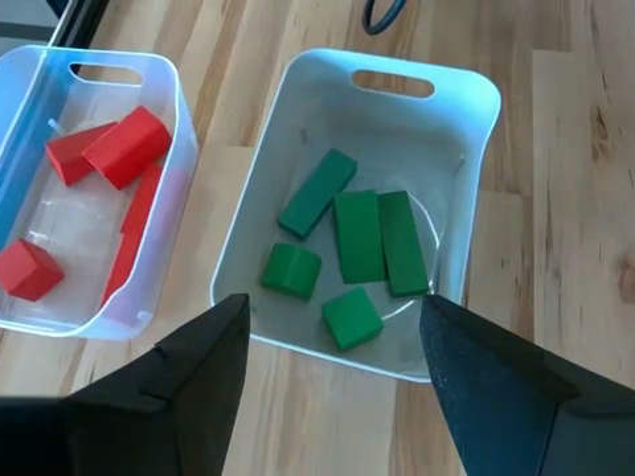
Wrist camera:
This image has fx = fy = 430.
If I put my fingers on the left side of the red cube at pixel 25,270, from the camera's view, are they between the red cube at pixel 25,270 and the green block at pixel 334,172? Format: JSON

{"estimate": "no"}

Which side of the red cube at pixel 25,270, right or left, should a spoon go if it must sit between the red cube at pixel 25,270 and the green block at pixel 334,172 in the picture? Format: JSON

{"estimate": "right"}

